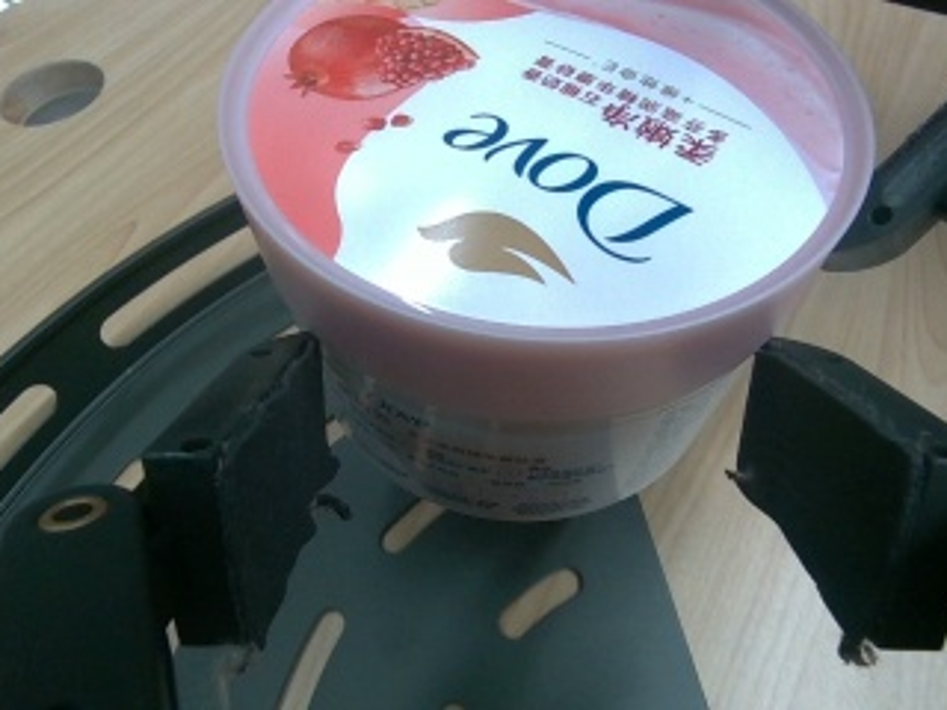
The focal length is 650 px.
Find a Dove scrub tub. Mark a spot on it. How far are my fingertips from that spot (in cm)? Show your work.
Where the fingertips would meet: at (531, 398), depth ≈ 11.4 cm
Dove scrub tub: at (551, 181), depth ≈ 7.7 cm
Forward = object depth − fingertip depth = 7.7 − 11.4 = -3.7 cm
Right of the fingertips ≈ -0.1 cm
Down from the fingertips ≈ -2.8 cm
Straight-line distance = √(forward² + right² + down²) = √((-3.7)² + (-0.1)² + (-2.8)²) = 4.6 cm
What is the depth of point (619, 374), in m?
0.071
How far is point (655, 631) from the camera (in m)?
0.168
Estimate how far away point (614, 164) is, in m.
0.079
